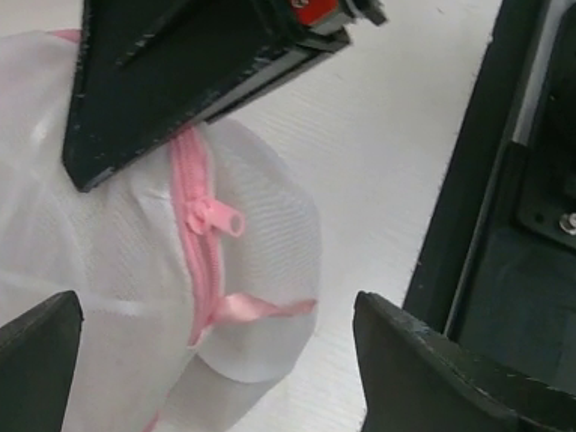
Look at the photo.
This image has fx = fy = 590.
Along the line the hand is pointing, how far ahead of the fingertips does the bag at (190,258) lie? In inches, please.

1.0

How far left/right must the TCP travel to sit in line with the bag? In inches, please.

0.3 to the left

